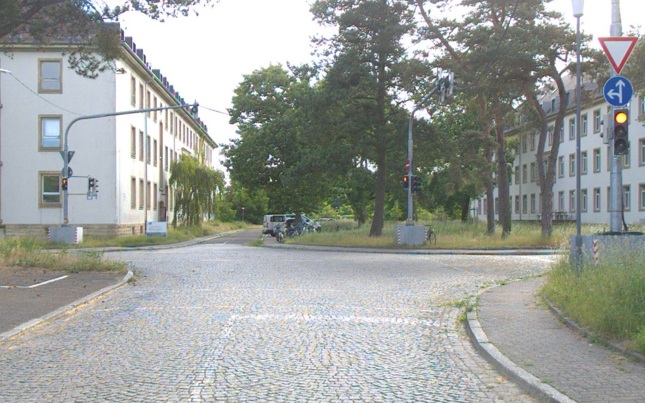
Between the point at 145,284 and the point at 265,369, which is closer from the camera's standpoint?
the point at 265,369

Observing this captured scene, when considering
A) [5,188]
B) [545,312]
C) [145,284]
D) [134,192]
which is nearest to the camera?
[545,312]

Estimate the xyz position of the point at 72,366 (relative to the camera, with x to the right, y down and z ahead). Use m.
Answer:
(-2.64, 1.66, 7.69)

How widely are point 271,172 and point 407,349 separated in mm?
46943

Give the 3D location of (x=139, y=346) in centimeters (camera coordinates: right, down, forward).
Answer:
(-222, 168, 886)

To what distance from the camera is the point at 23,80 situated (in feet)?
154

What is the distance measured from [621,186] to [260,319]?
59.8 m

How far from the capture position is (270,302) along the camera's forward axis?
13228 millimetres

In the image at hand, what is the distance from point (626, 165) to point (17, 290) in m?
58.1

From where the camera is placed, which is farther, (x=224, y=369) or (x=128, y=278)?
(x=128, y=278)

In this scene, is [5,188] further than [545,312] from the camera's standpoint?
Yes

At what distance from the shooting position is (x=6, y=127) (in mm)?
46866

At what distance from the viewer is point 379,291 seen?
617 inches

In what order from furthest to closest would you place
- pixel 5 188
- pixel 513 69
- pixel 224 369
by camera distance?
pixel 5 188
pixel 513 69
pixel 224 369

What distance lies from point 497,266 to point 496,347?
643 inches

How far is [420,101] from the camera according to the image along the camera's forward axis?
3721 centimetres

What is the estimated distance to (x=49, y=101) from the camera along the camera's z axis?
4706cm

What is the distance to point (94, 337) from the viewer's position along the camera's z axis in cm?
966

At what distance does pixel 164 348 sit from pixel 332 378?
2523 mm

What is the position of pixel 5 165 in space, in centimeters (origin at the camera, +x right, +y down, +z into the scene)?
(-2028, -221, 4681)

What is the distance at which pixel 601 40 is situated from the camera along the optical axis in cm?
1494

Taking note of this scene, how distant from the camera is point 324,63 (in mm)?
45061

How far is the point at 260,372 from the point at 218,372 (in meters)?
0.42
